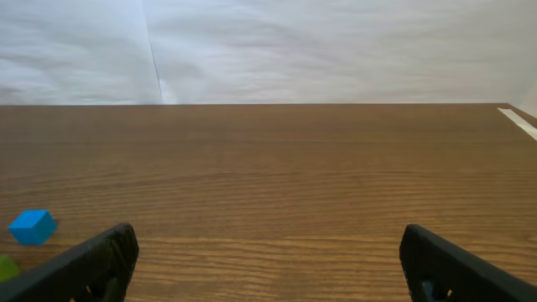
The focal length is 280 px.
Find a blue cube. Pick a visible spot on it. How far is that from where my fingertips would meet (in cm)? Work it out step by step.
Where the fingertips would meet: at (268, 238), depth ≈ 9.9 cm
Blue cube: at (32, 227), depth ≈ 29.4 cm
Forward = object depth - fingertip depth = 29.4 - 9.9 = 19.5 cm
Right of the fingertips ≈ -25.4 cm
Down from the fingertips ≈ 4.9 cm
Distance = √(forward² + right² + down²) = √(19.5² + (-25.4)² + 4.9²) = 32.4 cm
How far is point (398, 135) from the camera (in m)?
0.513
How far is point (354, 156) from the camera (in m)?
0.454
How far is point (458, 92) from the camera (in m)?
0.624
